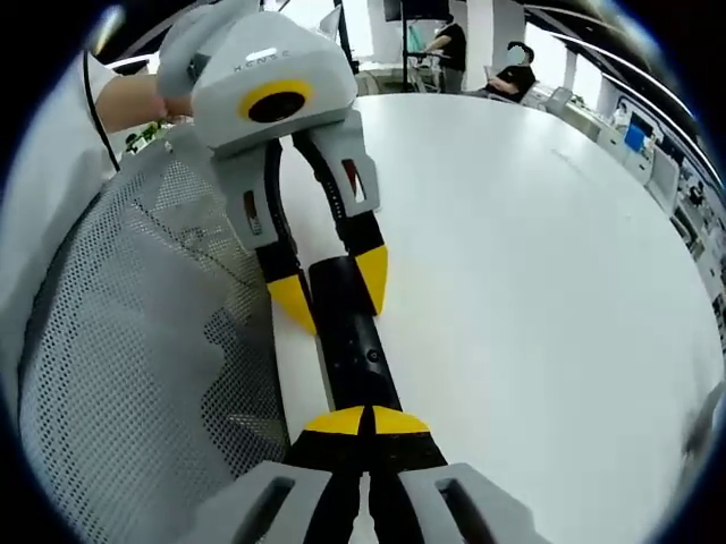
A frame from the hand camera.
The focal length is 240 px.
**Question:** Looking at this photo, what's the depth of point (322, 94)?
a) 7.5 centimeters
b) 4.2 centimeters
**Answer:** a

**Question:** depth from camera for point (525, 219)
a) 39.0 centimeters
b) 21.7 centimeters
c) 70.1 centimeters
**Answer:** b

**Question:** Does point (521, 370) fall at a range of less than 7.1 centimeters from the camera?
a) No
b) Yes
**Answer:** a

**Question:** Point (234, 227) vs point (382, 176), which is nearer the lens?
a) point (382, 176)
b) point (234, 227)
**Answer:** b

